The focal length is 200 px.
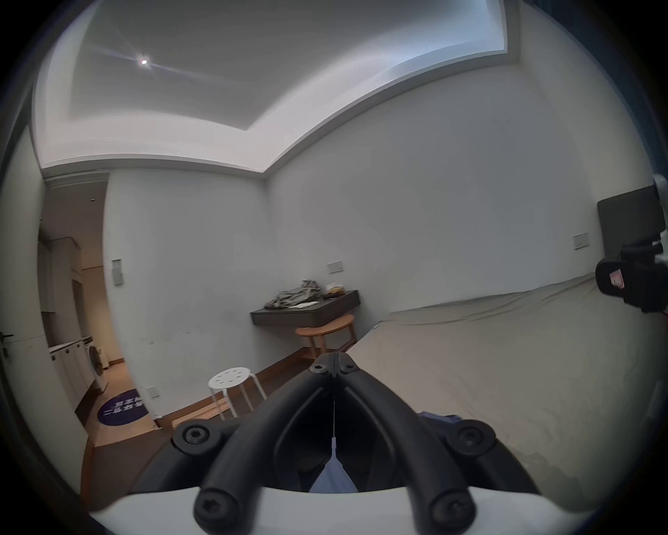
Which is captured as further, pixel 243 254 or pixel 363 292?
pixel 243 254

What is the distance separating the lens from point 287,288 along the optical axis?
2355 millimetres

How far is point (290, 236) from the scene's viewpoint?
223.9 cm

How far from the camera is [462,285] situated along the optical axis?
1.284 metres

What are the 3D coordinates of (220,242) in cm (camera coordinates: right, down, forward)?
(-116.2, -26.3, 180.5)

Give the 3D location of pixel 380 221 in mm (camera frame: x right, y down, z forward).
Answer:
(389, -391, 1606)

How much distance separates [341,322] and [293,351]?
1191 millimetres

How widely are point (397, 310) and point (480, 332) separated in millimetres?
860

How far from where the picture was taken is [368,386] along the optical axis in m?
0.075

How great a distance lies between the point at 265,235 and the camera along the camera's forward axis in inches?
89.37

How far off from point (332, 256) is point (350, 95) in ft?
5.438

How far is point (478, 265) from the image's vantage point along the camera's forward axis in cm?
119.9

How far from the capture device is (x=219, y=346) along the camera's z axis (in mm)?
1582

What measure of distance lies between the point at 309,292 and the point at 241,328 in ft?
2.657

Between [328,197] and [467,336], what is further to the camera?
[328,197]

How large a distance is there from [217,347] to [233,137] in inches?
87.26

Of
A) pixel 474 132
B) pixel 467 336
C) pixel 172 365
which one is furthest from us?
pixel 172 365

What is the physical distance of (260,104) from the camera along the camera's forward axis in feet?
4.576

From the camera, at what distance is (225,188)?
192.1 centimetres

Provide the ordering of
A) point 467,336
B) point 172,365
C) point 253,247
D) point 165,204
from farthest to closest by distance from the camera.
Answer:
point 253,247
point 165,204
point 172,365
point 467,336

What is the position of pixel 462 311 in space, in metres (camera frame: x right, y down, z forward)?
(0.859, 0.288, 1.128)

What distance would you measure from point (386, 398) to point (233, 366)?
2071mm

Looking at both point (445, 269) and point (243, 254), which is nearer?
point (445, 269)
